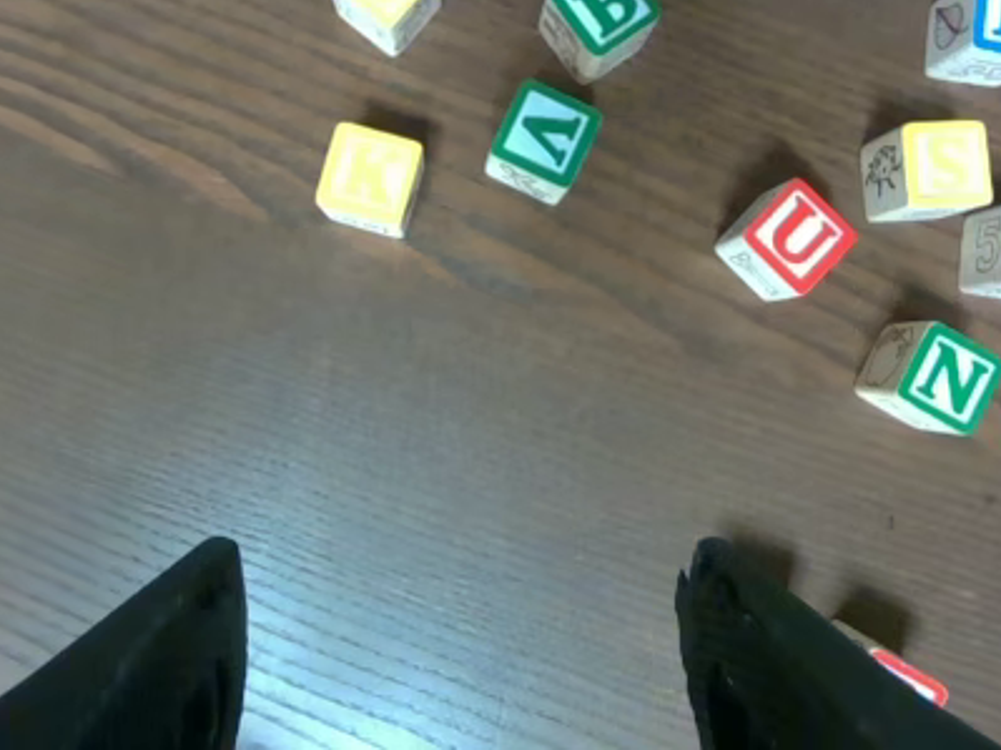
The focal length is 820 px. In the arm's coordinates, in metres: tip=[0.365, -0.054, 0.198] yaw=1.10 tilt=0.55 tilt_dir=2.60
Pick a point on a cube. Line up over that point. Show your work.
Cube: pixel (605, 11)
Where the gripper would land: (431, 444)
Offset right in the image ≈ 0.058 m
Offset up in the image ≈ 0.152 m
Image right, in the arm's axes = (cos(yaw), sin(yaw)) = (cos(1.10), sin(1.10)) = (0.454, 0.891)
Image up, in the arm's axes = (-sin(yaw), cos(yaw)) = (-0.891, 0.454)
Move = offset right · image right + offset up · image up = 0.058 · (0.454, 0.891) + 0.152 · (-0.891, 0.454) = (-0.109, 0.121) m
Goal = tip + move = (0.365, -0.054) + (-0.109, 0.121) = (0.256, 0.067) m
Distance to move = √((-0.109)² + 0.121²) = 0.163 m
Already lined up (within 0.02 m)? 0.163 ≥ 0.02, so no
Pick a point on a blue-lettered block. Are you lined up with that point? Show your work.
Blue-lettered block: pixel (994, 33)
Where the gripper would land: (431, 444)
Offset right in the image ≈ 0.194 m
Offset up in the image ≈ 0.146 m
Image right, in the arm's axes = (cos(yaw), sin(yaw)) = (cos(1.10), sin(1.10)) = (0.454, 0.891)
Image up, in the arm's axes = (-sin(yaw), cos(yaw)) = (-0.891, 0.454)
Move = offset right · image right + offset up · image up = 0.194 · (0.454, 0.891) + 0.146 · (-0.891, 0.454) = (-0.042, 0.239) m
Goal = tip + move = (0.365, -0.054) + (-0.042, 0.239) = (0.323, 0.185) m
Distance to move = √((-0.042)² + 0.239²) = 0.243 m
Lined up (within 0.02 m)? 0.243 ≥ 0.02, so no
